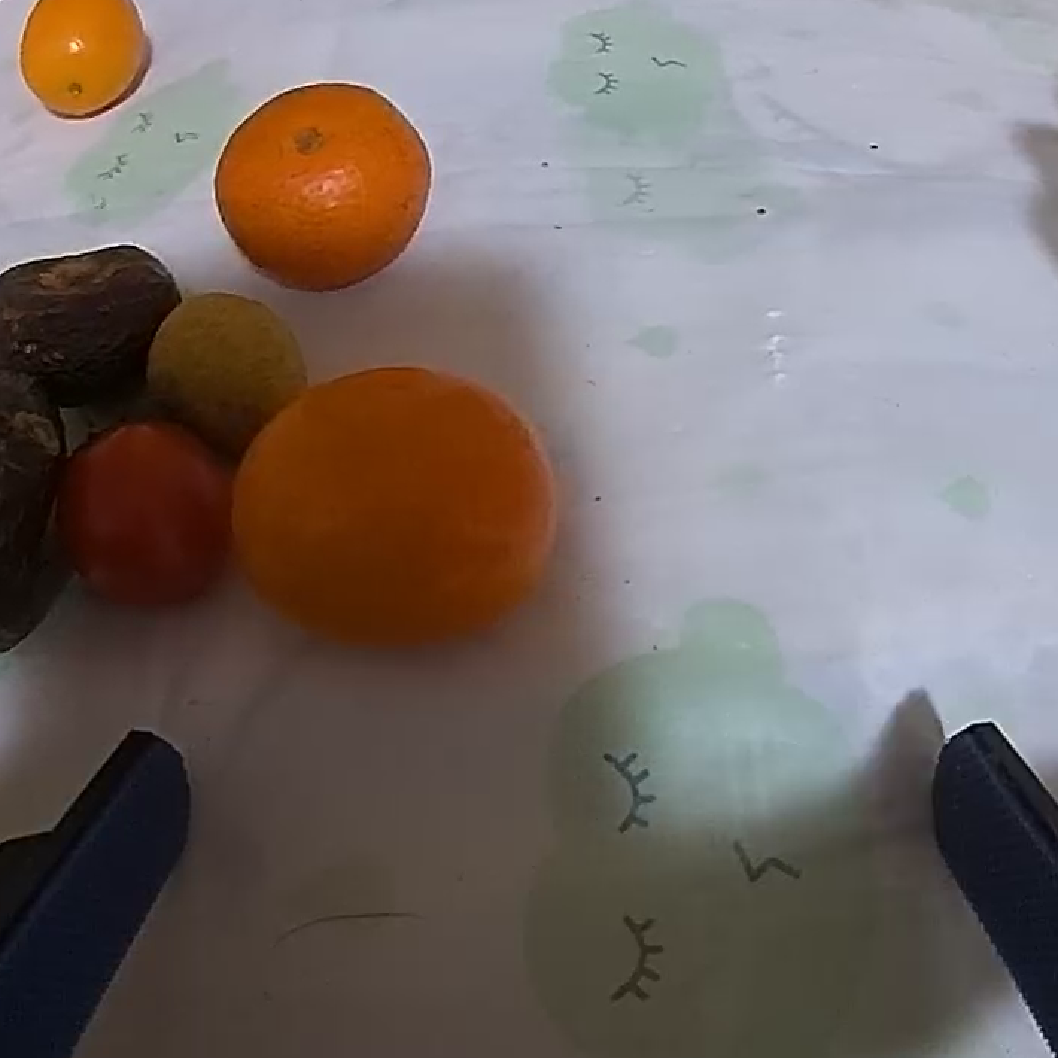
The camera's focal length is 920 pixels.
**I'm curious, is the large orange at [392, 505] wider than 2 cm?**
yes

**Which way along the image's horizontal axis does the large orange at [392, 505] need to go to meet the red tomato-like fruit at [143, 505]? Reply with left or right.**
left

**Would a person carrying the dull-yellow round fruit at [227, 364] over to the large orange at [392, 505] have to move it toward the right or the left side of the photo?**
right

